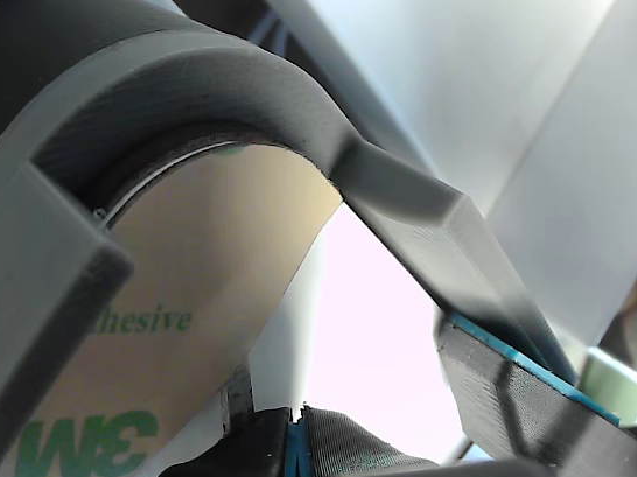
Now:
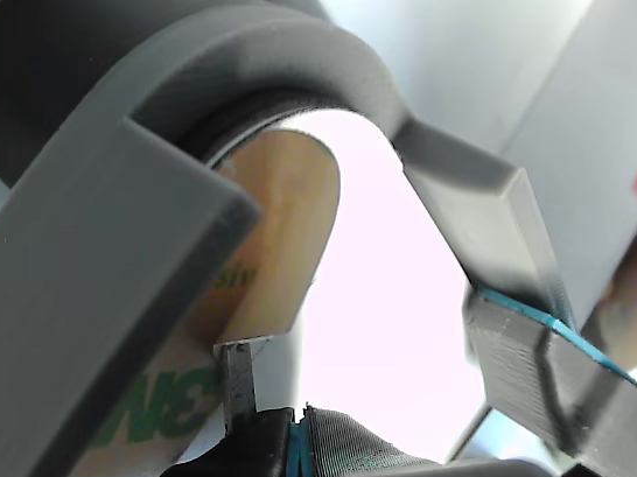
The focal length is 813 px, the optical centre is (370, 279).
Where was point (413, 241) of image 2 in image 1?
[364, 269]
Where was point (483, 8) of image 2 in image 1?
[496, 9]
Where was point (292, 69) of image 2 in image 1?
[208, 100]
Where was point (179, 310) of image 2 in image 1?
[58, 361]
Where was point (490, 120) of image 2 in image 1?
[508, 124]
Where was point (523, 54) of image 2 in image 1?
[541, 55]
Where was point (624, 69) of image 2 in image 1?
out of view
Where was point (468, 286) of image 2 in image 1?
[438, 310]
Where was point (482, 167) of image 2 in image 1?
[425, 194]
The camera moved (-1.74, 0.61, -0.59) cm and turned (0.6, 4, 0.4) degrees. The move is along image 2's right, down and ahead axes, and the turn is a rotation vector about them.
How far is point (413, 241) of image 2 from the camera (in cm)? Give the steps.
Match in image 1: (364, 269)
Lens distortion: small
Without the rotation = (364, 269) rotated by (-0.6, -4, -0.4) degrees = (307, 278)
Disparity in x = 307 − 413 = -106 px
Pixels from centre = 307 − 370 = -63 px
Depth = (focal length × move right − pixels from centre × move ahead) / disparity = (813 × (-1.74) − (-63) × (-0.59)) / (-106) = (-1414.62 − 37.17) / (-106) = -1451.79 / (-106) = 13.7 cm
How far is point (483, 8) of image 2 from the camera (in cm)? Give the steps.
Match in image 1: (496, 9)
Lens distortion: too large to triangulate
Estimated depth ≈ 29.8 cm
